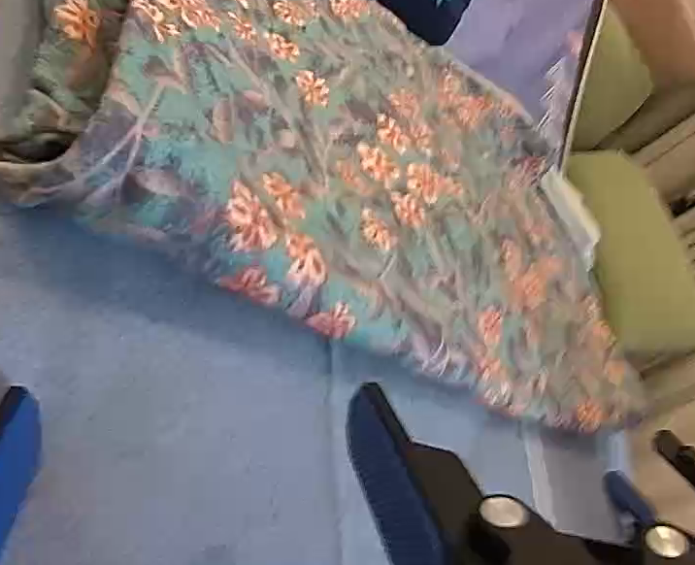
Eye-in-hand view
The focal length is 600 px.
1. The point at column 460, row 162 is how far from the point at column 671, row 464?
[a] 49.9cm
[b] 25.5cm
[b]
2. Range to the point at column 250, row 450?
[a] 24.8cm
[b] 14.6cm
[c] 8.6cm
[b]
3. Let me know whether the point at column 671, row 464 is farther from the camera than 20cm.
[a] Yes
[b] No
[a]
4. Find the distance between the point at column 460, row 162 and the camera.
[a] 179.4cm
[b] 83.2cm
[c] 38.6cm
[c]
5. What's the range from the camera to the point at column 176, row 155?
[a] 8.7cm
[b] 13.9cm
[b]
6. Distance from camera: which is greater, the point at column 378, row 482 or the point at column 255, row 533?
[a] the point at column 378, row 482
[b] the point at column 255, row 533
[b]
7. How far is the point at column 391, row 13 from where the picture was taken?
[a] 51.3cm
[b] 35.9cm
[a]
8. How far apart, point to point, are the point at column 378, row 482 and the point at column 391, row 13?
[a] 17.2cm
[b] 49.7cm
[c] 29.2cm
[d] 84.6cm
[b]
